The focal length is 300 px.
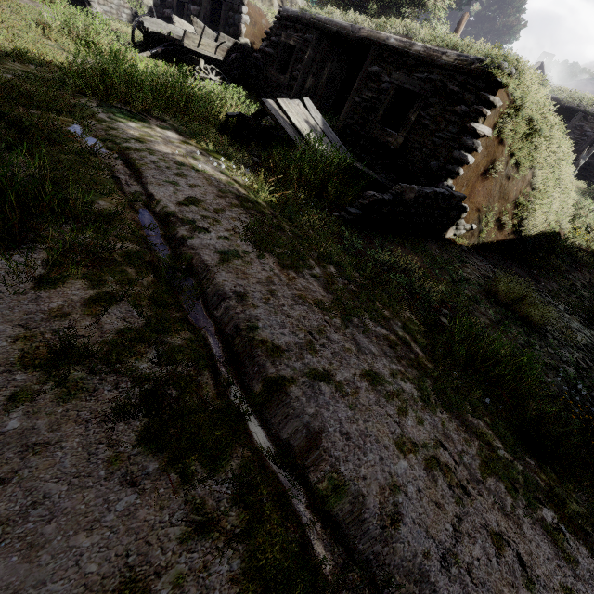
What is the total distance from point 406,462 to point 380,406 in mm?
373

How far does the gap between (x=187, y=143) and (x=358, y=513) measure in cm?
497

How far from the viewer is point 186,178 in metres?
3.64

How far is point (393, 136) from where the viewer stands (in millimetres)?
7047

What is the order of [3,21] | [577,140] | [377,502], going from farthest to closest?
[577,140] > [3,21] > [377,502]

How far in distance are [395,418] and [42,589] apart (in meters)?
1.87

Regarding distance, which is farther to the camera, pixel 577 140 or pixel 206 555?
pixel 577 140

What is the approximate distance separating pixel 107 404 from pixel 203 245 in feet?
5.42

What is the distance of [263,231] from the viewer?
3297 mm

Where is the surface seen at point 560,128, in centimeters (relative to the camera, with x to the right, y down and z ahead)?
(683, -437, 771)

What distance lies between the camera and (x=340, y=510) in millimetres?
1522

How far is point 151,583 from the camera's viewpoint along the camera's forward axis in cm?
107

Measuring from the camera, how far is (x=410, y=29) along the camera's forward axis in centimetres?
750

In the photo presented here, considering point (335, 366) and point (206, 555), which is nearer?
point (206, 555)

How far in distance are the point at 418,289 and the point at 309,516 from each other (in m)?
3.12

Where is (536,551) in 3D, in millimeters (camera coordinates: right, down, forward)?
(1373, 1458, 1700)

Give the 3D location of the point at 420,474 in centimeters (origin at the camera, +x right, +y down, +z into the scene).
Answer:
(76, 109, 181)

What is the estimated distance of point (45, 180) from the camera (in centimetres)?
232

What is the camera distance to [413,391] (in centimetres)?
230

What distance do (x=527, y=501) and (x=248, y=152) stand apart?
19.8 feet

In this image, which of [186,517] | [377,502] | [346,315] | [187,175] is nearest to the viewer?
[186,517]

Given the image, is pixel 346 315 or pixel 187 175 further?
pixel 187 175

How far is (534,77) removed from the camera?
6684 mm
